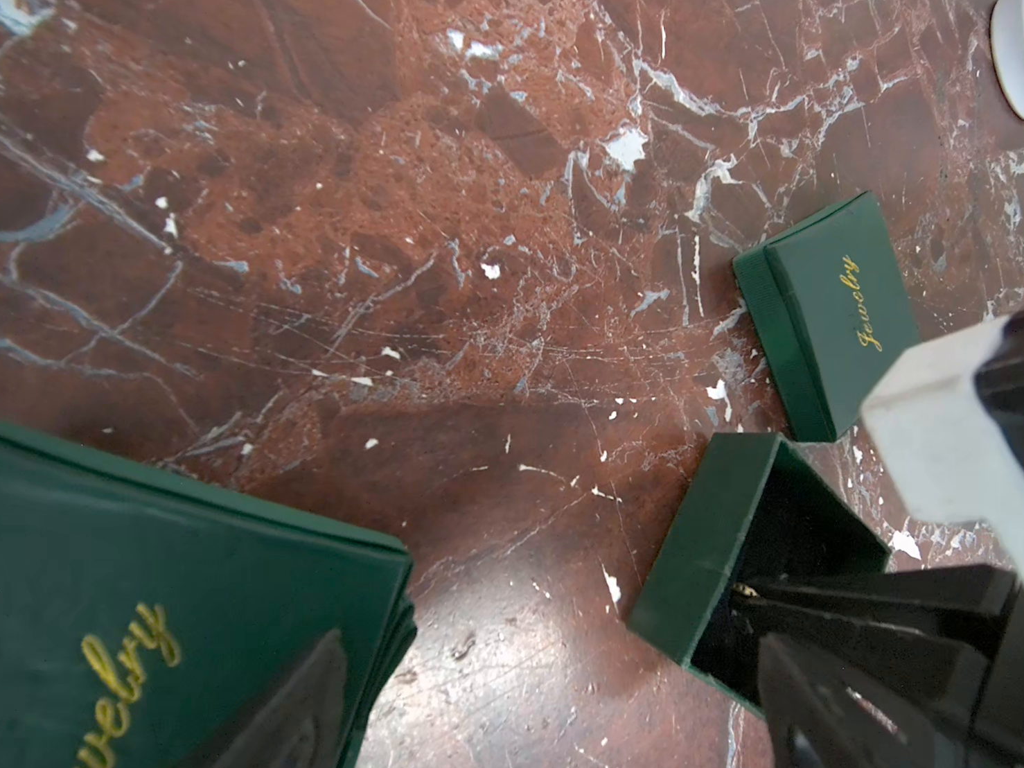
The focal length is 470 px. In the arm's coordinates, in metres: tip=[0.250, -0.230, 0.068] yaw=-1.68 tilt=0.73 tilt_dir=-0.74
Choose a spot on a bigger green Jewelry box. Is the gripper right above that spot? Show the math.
Bigger green Jewelry box: pixel (55, 544)
Spot straight below the gripper: (467, 587)
Error right in the image ≈ -0.084 m
Error up in the image ≈ 0.026 m
Image right, in the arm's axes = (cos(yaw), sin(yaw)) = (cos(-1.68), sin(-1.68)) = (-0.109, -0.994)
Image up, in the arm's axes = (-sin(yaw), cos(yaw)) = (0.994, -0.109)
Move = error right × image right + error up × image up = -0.084 × (-0.109, -0.994) + 0.026 × (0.994, -0.109) = (0.035, 0.081) m
Goal = tip + move = (0.250, -0.230) + (0.035, 0.081) = (0.285, -0.149) m
Distance to move = √(0.035² + 0.081²) = 0.088 m
Lined up (within 0.02 m)? 0.088 ≥ 0.02, so no
